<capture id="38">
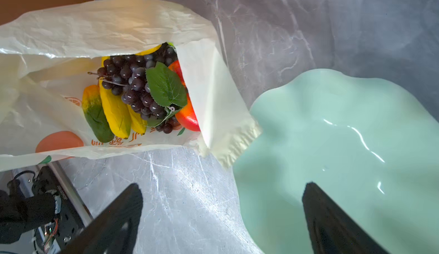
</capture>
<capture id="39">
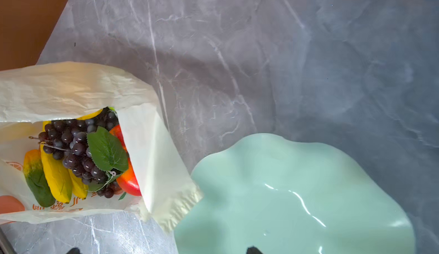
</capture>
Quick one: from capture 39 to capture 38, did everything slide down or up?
up
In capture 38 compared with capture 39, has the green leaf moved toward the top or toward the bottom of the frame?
toward the top
